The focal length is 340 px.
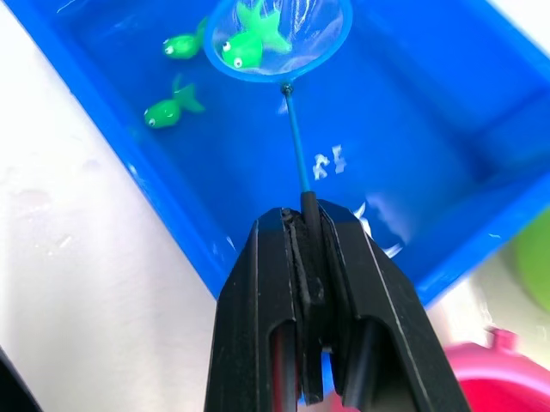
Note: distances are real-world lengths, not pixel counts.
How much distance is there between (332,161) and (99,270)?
0.160m

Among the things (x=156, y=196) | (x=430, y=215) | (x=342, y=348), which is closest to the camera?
(x=342, y=348)

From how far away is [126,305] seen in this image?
0.202 meters

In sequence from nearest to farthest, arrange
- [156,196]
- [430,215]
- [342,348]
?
1. [342,348]
2. [156,196]
3. [430,215]

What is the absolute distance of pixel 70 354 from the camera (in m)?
0.196

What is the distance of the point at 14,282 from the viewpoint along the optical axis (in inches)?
8.07

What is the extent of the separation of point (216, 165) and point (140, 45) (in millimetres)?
100

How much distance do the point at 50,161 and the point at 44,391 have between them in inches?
5.62

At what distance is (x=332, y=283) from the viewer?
66mm

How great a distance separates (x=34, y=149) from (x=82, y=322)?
0.404ft

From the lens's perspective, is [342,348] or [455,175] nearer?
[342,348]

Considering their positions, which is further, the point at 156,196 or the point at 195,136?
the point at 195,136

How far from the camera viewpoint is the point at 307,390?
0.067m

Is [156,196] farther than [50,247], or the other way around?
[50,247]

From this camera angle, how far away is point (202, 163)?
0.208 metres

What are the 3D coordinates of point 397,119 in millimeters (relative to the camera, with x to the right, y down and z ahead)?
(78, -53, 212)

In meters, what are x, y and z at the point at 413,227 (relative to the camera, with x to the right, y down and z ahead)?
(0.082, 0.014, 0.198)

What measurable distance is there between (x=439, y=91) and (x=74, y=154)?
241 mm

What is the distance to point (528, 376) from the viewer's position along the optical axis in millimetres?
128

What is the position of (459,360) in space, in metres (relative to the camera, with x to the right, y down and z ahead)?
(0.071, 0.060, 0.128)

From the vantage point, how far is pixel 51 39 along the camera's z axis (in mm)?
163

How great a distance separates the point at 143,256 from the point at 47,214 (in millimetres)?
72

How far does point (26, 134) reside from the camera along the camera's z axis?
231 mm
